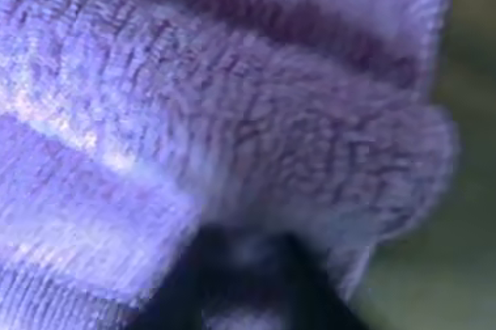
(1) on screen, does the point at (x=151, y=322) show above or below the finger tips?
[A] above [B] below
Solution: [B]
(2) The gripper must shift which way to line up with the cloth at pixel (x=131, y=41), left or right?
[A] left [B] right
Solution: [A]
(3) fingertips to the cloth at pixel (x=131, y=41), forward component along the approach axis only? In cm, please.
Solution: 0.6 cm
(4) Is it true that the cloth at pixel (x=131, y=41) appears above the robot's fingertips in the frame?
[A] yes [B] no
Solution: [A]
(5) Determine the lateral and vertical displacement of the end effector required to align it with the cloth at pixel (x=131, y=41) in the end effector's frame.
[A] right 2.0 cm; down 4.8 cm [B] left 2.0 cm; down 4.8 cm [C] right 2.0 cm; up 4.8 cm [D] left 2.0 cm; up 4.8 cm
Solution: [D]
